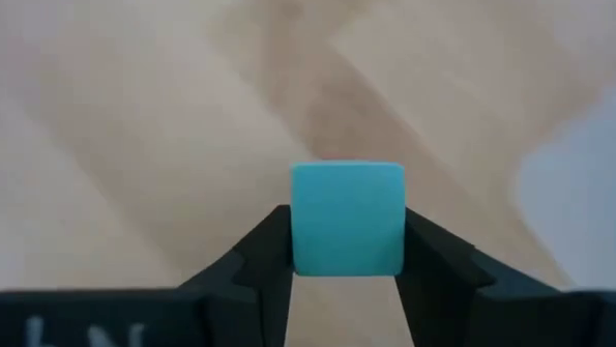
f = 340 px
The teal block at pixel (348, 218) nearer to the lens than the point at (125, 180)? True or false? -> true
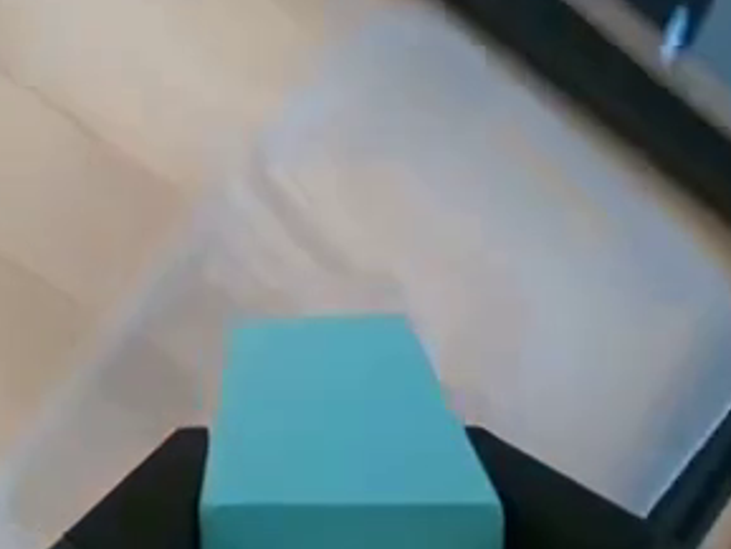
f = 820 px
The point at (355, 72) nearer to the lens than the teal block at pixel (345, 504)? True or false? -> false
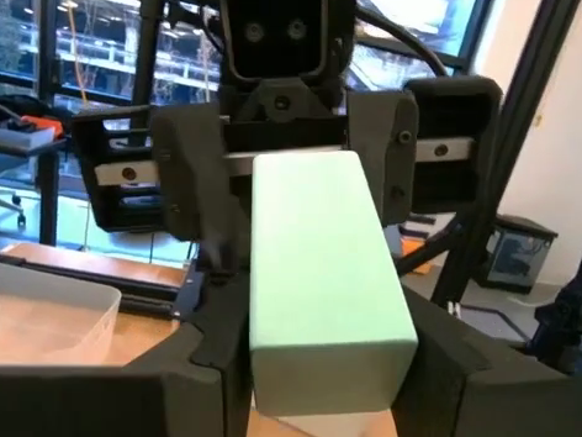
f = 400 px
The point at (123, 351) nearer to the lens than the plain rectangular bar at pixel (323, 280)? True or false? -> false
